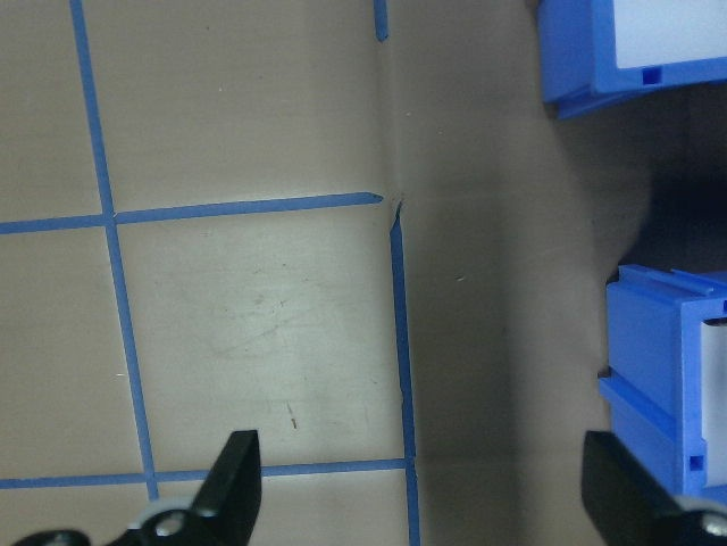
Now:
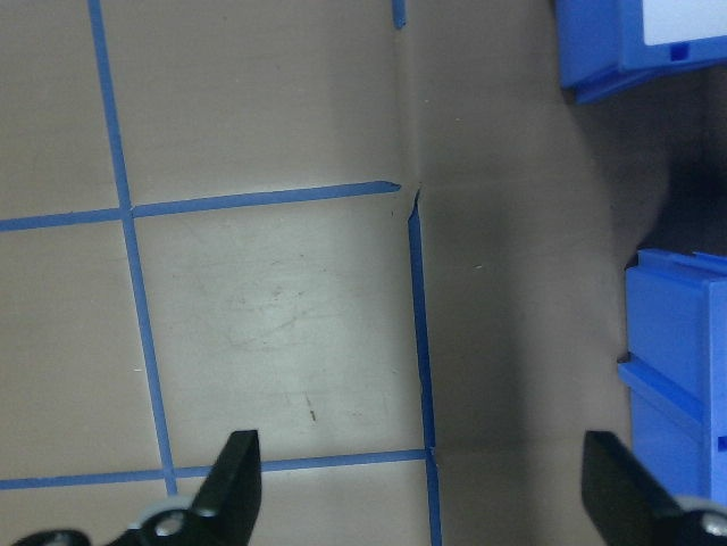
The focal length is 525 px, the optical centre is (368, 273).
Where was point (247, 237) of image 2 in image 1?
[229, 245]
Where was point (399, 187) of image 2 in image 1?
[381, 198]
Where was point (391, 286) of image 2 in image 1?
[372, 296]
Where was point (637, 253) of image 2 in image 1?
[618, 268]
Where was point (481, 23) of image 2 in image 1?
[465, 36]
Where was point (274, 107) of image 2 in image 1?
[257, 117]
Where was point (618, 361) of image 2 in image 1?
[598, 375]
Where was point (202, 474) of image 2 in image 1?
[184, 479]
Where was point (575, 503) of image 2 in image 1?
[553, 514]
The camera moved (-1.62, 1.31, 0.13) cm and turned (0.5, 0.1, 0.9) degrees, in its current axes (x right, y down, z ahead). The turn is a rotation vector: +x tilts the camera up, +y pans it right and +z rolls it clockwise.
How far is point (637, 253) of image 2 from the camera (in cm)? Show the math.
Same point in image 1: (618, 268)
Lens distortion: small
Without the rotation = (618, 268) rotated by (-0.5, -0.1, -0.9) degrees = (617, 269)
Disparity in x = 617 - 637 = -20 px
Pixels from centre = 617 - 368 = 249 px
Depth = (focal length * move right - pixels from centre * move ahead) / disparity = (525 * (-1.62) - 249 * 0.13) / (-20) = (-850.5 - 32.37) / (-20) = -882.87 / (-20) = 44.1 cm
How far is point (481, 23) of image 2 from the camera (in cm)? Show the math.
Same point in image 1: (465, 36)
Lens distortion: small
Without the rotation = (465, 36) rotated by (-0.5, -0.1, -0.9) degrees = (460, 40)
Disparity in x = 460 - 481 = -21 px
Pixels from centre = 460 - 368 = 92 px
Depth = (focal length * move right - pixels from centre * move ahead) / disparity = (525 * (-1.62) - 92 * 0.13) / (-21) = (-850.5 - 11.96) / (-21) = -862.46 / (-21) = 41.1 cm
